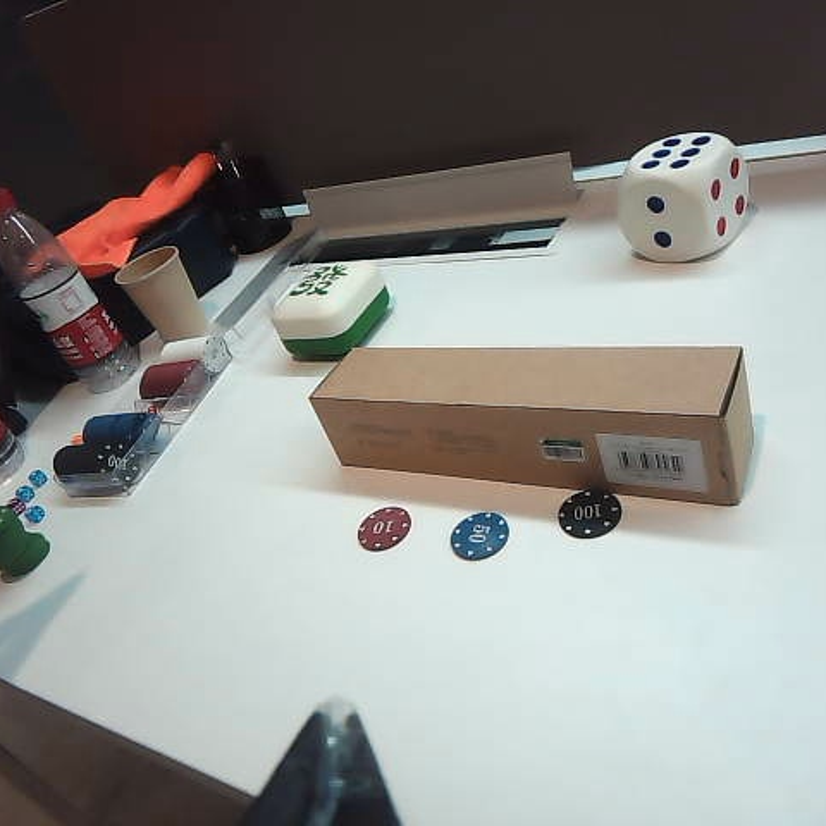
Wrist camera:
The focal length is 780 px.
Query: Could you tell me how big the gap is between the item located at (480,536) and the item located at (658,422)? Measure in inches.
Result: 1.0 inches
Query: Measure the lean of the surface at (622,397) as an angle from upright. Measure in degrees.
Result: 90 degrees
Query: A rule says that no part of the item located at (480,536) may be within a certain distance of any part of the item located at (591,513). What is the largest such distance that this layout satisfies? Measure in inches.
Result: 1.3 inches
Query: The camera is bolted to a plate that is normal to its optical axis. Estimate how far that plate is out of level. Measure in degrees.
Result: 56 degrees
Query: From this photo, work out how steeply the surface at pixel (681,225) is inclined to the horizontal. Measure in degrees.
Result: 89 degrees
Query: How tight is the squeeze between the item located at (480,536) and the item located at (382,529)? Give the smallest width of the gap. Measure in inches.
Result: 1.4 inches
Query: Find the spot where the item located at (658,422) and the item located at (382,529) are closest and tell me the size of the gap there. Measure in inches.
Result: 1.3 inches
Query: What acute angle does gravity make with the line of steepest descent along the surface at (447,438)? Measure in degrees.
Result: 2 degrees
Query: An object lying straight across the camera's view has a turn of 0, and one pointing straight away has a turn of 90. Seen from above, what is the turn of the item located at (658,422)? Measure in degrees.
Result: 28 degrees
